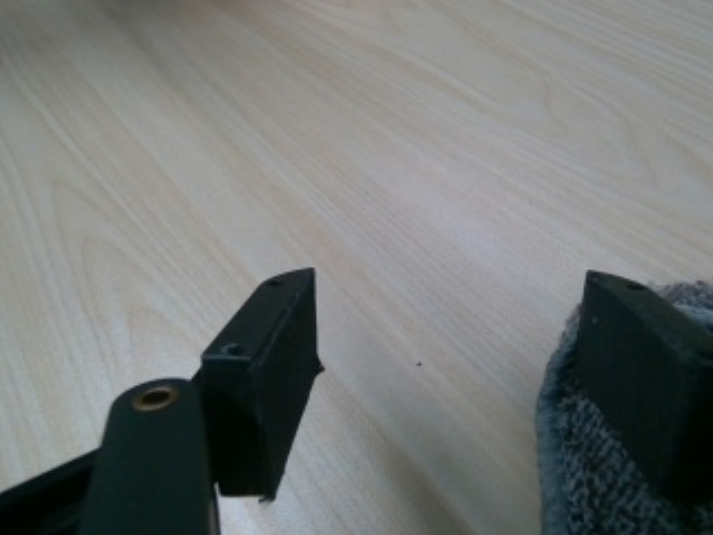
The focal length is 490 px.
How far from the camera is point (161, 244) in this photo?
0.182 m

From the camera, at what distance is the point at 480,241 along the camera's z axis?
160mm

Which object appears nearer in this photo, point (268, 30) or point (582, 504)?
point (582, 504)

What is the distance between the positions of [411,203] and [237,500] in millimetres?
108

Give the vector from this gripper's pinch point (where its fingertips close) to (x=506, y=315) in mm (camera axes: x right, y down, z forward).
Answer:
(27, 6, 32)

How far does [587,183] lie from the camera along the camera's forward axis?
166 mm

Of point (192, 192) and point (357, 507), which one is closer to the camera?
point (357, 507)

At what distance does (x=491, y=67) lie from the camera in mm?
210

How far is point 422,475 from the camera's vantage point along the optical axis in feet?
0.403

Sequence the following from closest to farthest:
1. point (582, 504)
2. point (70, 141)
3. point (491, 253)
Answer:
1. point (582, 504)
2. point (491, 253)
3. point (70, 141)

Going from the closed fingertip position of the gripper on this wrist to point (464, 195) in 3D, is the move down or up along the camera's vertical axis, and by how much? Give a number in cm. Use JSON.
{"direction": "up", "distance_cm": 3.5}

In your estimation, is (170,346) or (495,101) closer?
(170,346)

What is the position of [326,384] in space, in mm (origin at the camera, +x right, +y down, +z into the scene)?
(-8, 34, 141)

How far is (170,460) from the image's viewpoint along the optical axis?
0.057 meters

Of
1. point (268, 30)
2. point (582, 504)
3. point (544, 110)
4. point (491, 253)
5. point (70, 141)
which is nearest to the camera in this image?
point (582, 504)

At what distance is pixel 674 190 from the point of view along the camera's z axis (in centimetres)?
15.8

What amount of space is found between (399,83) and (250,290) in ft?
0.380

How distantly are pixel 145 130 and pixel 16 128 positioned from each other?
0.216ft

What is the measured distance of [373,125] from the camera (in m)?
0.201

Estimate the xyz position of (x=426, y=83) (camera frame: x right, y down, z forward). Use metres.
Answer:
(0.031, -0.081, 0.211)

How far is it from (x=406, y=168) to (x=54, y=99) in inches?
7.10

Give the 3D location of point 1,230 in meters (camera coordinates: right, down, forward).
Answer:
(-0.137, -0.014, 0.199)

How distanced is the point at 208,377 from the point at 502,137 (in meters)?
0.154

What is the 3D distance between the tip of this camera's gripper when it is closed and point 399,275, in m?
0.047

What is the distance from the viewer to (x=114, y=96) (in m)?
0.239

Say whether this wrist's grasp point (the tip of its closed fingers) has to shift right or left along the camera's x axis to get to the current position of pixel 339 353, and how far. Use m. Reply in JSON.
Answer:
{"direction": "left", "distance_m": 0.024}

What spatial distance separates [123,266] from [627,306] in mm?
163
